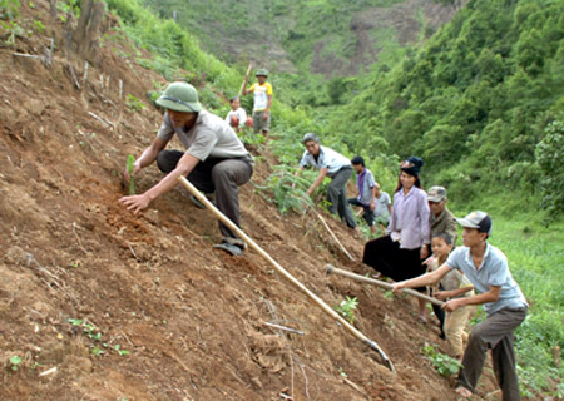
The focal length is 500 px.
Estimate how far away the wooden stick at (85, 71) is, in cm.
496.5
